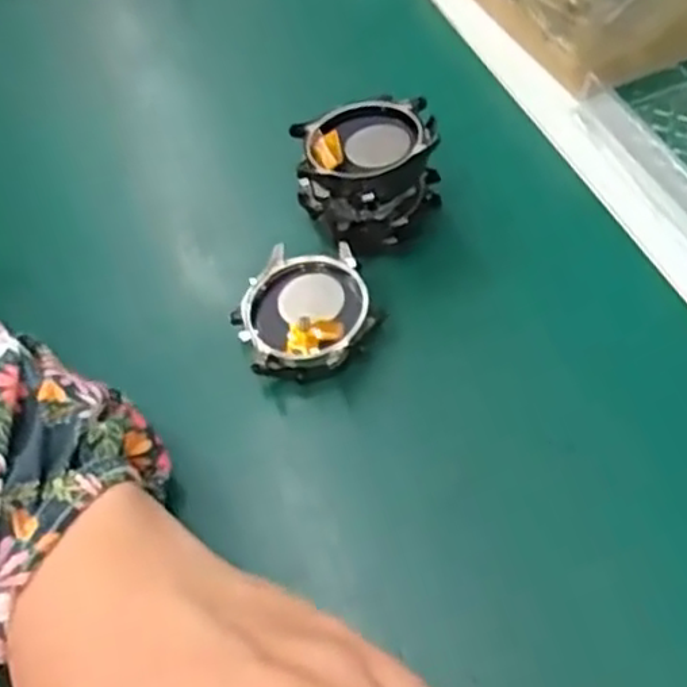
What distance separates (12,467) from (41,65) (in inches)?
14.79

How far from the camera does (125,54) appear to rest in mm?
541

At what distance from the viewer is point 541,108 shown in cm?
37.1

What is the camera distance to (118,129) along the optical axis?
1.839 ft

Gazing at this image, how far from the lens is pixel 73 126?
554 millimetres

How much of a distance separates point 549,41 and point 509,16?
3.6cm

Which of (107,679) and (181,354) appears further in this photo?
(181,354)

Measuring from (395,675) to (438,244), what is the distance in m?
0.170

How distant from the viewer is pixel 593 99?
365 mm

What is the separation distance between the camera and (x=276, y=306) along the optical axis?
31.9 centimetres

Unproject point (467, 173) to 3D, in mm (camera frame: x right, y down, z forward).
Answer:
(60, -82, 393)

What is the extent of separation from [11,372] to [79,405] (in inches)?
0.92

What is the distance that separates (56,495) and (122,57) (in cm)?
38.2

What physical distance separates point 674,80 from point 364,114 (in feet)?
0.497

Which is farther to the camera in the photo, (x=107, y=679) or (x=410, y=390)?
(x=410, y=390)

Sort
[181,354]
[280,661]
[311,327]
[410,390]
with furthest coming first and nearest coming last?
[181,354]
[410,390]
[311,327]
[280,661]

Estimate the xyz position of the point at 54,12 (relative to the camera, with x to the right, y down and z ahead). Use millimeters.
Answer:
(-182, -209, 519)

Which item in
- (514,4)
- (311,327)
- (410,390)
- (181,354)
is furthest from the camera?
(181,354)

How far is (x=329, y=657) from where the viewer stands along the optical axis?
8.62 inches

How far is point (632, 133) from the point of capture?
351mm

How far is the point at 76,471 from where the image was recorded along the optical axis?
24.8 cm

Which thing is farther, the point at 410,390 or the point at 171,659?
the point at 410,390

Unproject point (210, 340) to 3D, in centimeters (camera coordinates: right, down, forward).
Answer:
(-9.6, -0.4, 62.3)
